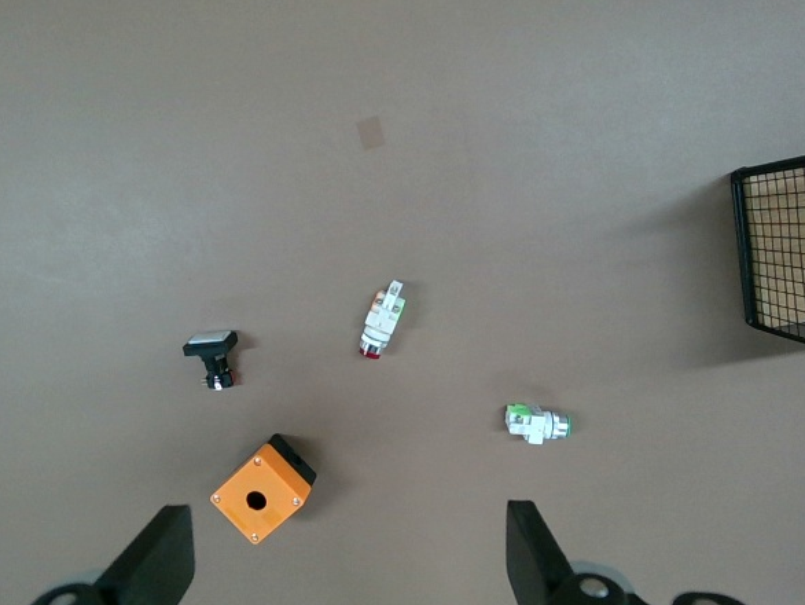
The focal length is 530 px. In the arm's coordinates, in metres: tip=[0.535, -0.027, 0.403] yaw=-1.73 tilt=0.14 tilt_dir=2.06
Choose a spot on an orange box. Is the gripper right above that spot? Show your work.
Orange box: pixel (269, 487)
Spot straight below the gripper: (419, 306)
Gap right in the image ≈ -0.153 m
Gap up in the image ≈ -0.182 m
Image right, in the arm's axes = (cos(yaw), sin(yaw)) = (cos(-1.73), sin(-1.73)) = (-0.159, -0.987)
Image up, in the arm's axes = (-sin(yaw), cos(yaw)) = (0.987, -0.159)
Move = gap right × image right + gap up × image up = -0.153 × (-0.159, -0.987) + (-0.182) × (0.987, -0.159) = (-0.155, 0.180) m
Goal = tip + move = (0.535, -0.027) + (-0.155, 0.180) = (0.380, 0.153) m
Length of the move = √((-0.155)² + 0.180²) = 0.238 m
Lined up (within 0.02 m)? 0.238 ≥ 0.02, so no
